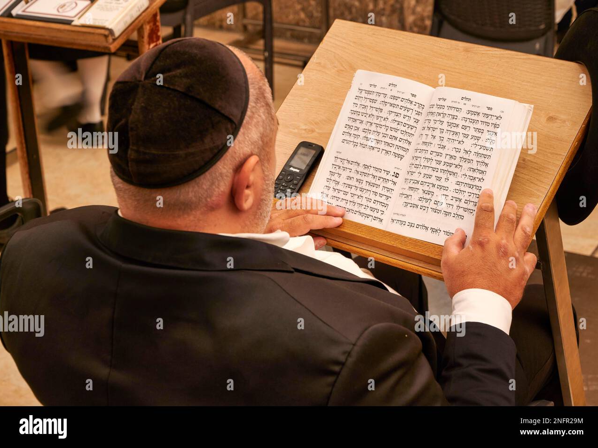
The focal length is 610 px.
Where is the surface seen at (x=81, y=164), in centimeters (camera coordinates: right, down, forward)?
(-110, -30, 310)

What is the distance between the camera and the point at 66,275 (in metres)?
0.92

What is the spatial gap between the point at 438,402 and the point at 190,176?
49cm

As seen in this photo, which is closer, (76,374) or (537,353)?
(76,374)

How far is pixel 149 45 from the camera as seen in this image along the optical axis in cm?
206

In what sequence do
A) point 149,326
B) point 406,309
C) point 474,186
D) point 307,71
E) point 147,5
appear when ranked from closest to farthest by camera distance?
1. point 149,326
2. point 406,309
3. point 474,186
4. point 307,71
5. point 147,5

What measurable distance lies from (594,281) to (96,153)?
94.6 inches

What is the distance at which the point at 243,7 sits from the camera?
14.0 feet

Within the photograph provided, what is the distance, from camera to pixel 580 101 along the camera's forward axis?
132 cm

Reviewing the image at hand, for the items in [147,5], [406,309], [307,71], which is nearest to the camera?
[406,309]

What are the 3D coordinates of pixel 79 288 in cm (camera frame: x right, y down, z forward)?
(-32, 9, 90)

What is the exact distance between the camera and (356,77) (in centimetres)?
141

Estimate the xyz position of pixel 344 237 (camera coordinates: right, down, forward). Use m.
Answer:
(0.10, 0.03, 1.33)

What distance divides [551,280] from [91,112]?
2570 mm

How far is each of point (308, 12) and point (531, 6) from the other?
194 centimetres

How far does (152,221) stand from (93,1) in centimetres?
125

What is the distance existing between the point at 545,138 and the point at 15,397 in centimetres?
170

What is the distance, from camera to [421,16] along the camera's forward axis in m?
3.87

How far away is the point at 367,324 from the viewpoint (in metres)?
0.84

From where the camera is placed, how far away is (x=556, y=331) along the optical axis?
4.70 ft

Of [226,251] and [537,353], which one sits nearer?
[226,251]

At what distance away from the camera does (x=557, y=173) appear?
1.25 meters

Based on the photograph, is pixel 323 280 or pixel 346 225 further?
pixel 346 225
